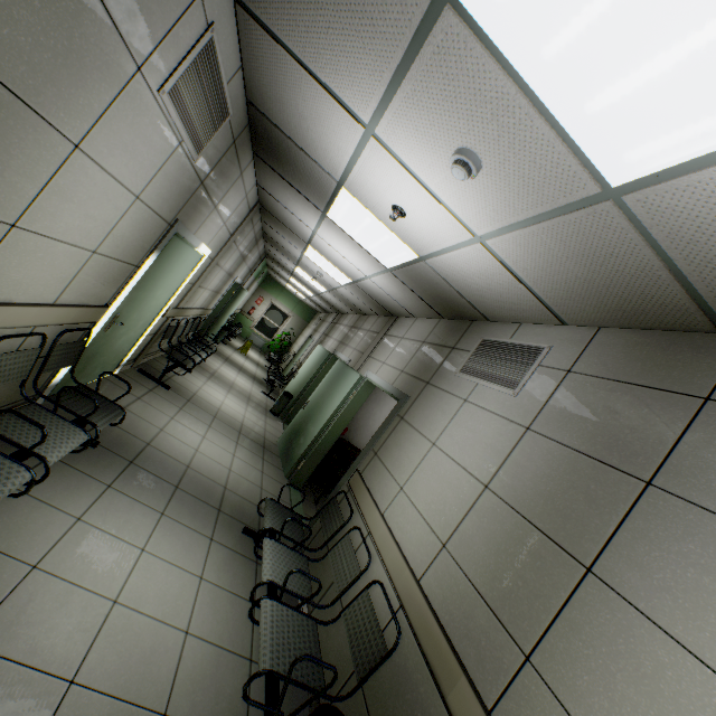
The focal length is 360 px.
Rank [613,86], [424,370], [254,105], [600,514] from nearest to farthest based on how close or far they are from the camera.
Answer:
[613,86] → [600,514] → [254,105] → [424,370]

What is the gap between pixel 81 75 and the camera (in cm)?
150

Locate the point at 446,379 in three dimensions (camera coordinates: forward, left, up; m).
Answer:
(3.72, -0.92, -0.23)

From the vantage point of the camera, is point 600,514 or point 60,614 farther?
point 60,614

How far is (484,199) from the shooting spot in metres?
2.08

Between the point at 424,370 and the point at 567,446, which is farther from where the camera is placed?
the point at 424,370

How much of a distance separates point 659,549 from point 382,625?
175cm

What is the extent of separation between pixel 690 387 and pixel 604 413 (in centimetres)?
40

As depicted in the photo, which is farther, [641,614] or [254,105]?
[254,105]

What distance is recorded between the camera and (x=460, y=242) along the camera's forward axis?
8.80ft

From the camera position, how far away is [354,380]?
584 centimetres

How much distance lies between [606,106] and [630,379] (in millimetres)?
1471

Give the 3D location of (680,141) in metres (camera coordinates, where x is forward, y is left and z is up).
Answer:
(1.18, -1.06, 0.71)

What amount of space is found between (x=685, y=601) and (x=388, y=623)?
1.69 metres

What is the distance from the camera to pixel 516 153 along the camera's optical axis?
1.65m

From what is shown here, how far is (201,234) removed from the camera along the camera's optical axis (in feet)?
14.2

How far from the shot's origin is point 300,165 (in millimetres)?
3369

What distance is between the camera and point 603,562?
1616 millimetres

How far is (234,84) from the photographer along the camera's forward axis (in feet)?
8.66

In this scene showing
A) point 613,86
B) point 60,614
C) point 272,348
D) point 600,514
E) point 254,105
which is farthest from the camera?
point 272,348

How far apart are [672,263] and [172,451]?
4716 millimetres

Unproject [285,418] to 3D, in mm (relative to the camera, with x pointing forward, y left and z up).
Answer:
(8719, 1757, -1485)

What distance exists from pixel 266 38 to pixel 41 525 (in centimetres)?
336
